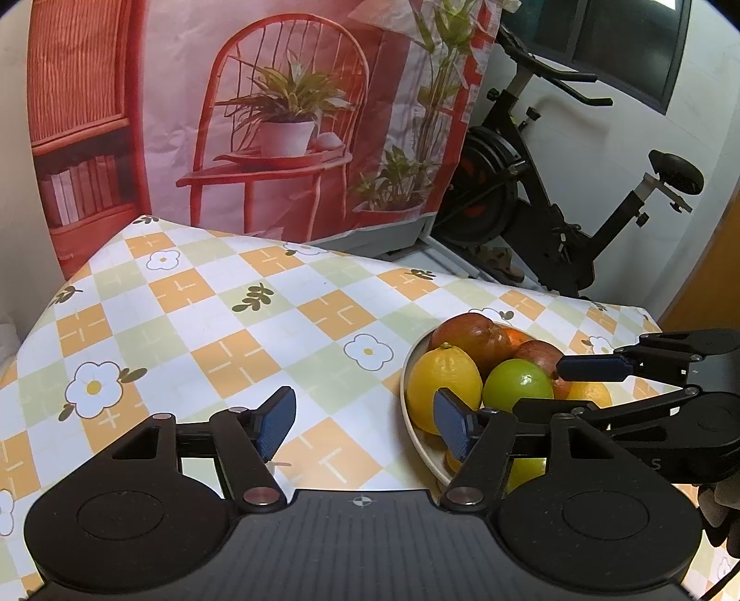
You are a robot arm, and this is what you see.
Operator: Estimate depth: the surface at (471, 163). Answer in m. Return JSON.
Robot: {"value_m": 1.206}
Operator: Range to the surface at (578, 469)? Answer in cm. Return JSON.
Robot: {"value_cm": 6.3}
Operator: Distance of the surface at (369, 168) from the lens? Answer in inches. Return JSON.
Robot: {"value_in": 36.8}
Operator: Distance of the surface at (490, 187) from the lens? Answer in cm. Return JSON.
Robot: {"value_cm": 118.5}
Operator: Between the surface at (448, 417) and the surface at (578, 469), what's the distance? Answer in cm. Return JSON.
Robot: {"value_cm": 6.5}
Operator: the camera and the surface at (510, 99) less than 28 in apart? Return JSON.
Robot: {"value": false}
